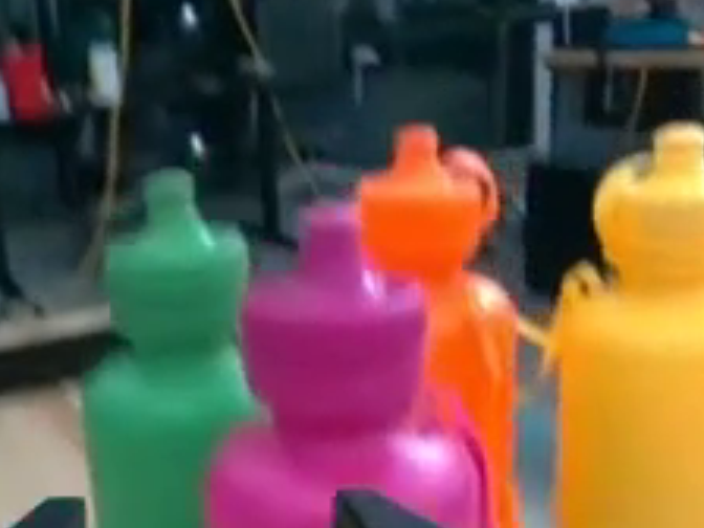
farther from camera: the bottles seen at <325, 451> than pixel <7, 99>?
[A] No
[B] Yes
[A] No
depth from camera for pixel <246, 495>
[A] 0.257 m
[B] 0.463 m
[A] 0.257 m
Find the real distance, not the image one, between the bottles seen at <325, 451> and pixel <696, 70>.
[A] 6.577 m
[B] 3.617 m
[B] 3.617 m
distance camera pixel <290, 89>
[A] 2.692 m
[B] 4.896 m
[B] 4.896 m
Tell me the distance between the camera and pixel <686, 363>.
[A] 0.360 m
[B] 0.186 m
[A] 0.360 m
Which is nearer in depth, pixel <699, 435> or pixel <696, 70>?
[A] pixel <696, 70>
[B] pixel <699, 435>
[B] pixel <699, 435>
